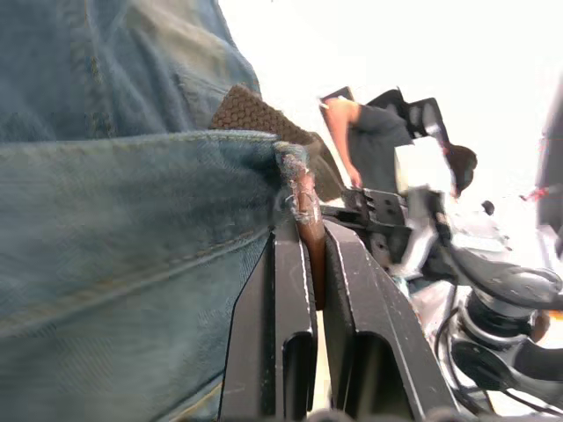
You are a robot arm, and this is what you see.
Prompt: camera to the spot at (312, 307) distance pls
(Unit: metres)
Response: The spot at (312, 307) sits about 0.065 metres away.

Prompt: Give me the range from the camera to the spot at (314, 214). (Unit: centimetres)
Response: It's about 8.5 centimetres away.

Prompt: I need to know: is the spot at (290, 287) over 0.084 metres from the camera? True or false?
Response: False

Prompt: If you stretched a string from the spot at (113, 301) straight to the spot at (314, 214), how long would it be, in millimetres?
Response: I get 72 millimetres.

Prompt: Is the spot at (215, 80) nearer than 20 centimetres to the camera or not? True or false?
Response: False

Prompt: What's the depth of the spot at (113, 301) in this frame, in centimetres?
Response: It's 11.1 centimetres away.

